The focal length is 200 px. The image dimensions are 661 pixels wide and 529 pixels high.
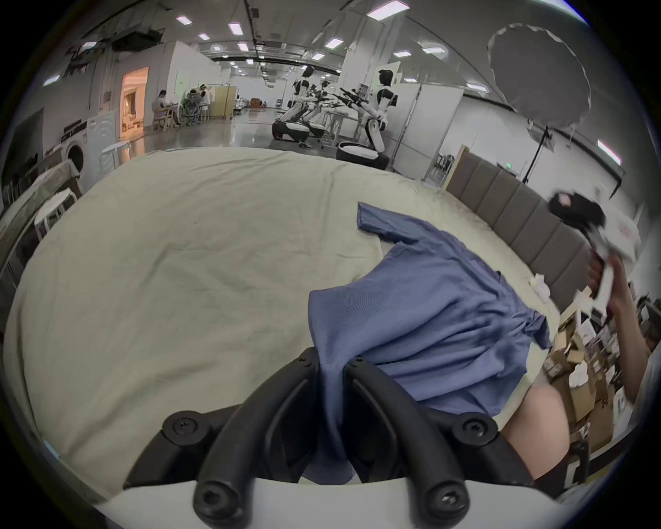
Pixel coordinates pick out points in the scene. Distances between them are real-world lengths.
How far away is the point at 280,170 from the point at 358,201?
28.4 centimetres

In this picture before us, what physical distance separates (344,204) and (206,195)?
34.9 centimetres

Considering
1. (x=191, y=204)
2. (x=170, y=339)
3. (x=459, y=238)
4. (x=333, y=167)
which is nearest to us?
(x=170, y=339)

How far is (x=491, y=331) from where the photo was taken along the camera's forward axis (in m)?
0.19

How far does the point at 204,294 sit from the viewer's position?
0.21 metres

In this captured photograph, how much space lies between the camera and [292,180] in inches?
21.24

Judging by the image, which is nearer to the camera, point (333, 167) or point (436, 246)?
point (436, 246)

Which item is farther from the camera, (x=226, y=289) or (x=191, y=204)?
(x=191, y=204)

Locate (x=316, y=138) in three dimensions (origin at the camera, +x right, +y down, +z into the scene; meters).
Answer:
(-0.342, -3.007, 4.024)

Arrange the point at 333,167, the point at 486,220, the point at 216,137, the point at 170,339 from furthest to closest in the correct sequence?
1. the point at 216,137
2. the point at 486,220
3. the point at 333,167
4. the point at 170,339

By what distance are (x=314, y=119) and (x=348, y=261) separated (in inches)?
220.90

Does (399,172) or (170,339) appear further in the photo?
(399,172)

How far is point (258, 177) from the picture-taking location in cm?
50.6

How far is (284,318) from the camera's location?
0.22 m

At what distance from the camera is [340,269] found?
309mm

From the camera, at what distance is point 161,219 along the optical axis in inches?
11.31

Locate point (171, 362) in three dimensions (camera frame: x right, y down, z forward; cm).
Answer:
(-16.6, 10.1, 14.2)

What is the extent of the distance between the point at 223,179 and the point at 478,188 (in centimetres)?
132.3

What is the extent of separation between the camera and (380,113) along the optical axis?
192.6cm

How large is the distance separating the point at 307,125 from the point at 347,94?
2.55 meters

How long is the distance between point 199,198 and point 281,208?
0.20m

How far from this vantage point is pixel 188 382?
0.447 ft

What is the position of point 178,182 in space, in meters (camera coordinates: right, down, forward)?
(-0.424, -0.230, 0.403)
